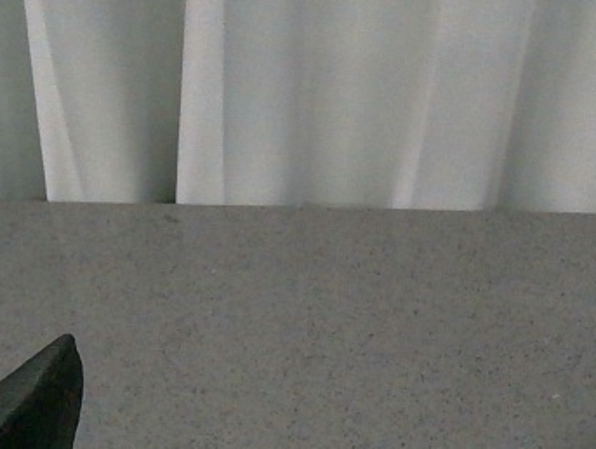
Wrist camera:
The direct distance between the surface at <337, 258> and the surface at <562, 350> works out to 19.1cm.
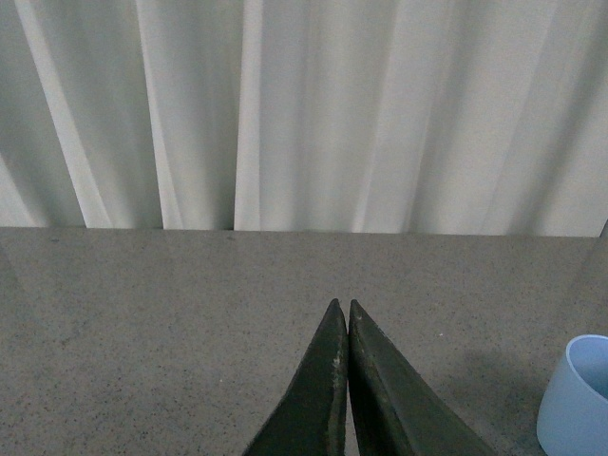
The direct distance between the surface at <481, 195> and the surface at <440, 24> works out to 26.9cm.
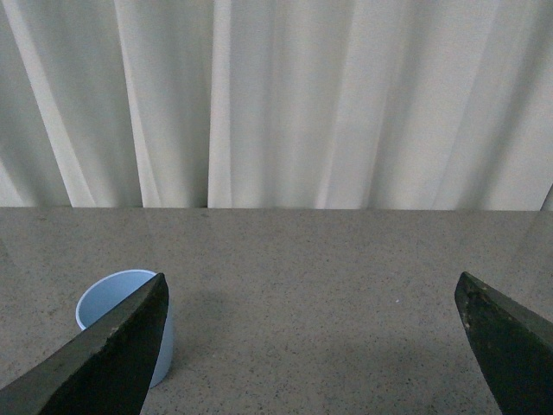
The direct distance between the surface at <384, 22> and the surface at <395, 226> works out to 32.7cm.
